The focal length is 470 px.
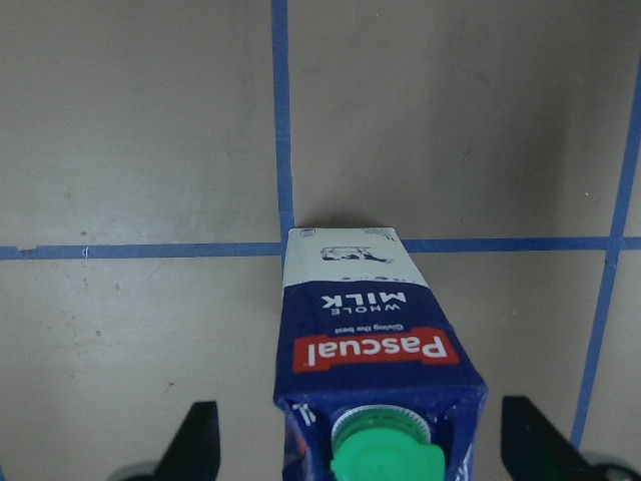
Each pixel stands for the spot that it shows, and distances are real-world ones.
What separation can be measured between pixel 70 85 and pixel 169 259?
12.7cm

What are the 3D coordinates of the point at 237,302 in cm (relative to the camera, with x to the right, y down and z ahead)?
(-6.2, 4.5, 34.1)

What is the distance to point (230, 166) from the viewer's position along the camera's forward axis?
0.311 m

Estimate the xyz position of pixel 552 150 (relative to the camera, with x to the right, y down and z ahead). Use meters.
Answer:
(0.155, -0.061, 0.314)

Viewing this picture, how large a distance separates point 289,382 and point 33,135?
25.7cm

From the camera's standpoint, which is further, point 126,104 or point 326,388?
point 126,104

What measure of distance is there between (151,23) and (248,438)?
1.022 ft

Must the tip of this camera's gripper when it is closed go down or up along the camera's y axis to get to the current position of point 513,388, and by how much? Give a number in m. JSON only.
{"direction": "down", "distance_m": 0.060}

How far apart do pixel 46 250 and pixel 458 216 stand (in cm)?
28.9

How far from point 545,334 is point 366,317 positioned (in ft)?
0.758

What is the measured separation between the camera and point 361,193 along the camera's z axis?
0.319m

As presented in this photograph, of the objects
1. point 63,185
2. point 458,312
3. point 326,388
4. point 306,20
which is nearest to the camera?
point 326,388

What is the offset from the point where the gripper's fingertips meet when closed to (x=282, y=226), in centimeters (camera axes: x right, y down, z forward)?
(-3.9, -6.7, 16.5)

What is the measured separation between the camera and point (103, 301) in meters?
0.338

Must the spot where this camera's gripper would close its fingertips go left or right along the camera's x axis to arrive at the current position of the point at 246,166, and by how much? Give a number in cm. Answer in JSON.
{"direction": "left", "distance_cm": 6.2}

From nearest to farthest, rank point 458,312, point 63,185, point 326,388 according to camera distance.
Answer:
point 326,388 < point 63,185 < point 458,312

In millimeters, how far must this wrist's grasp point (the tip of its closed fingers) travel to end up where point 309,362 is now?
22

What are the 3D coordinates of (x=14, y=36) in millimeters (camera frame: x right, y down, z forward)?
(-189, -125, 283)

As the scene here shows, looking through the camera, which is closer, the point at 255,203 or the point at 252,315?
the point at 255,203

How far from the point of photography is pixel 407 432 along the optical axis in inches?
5.73

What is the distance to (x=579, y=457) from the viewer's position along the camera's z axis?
0.112m

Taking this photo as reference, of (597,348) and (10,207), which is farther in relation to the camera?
(597,348)

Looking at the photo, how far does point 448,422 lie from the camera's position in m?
0.153

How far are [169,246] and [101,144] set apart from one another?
7.9 cm

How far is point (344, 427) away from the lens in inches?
5.94

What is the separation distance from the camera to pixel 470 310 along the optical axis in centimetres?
34.8

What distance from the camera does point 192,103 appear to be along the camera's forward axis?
0.979 ft
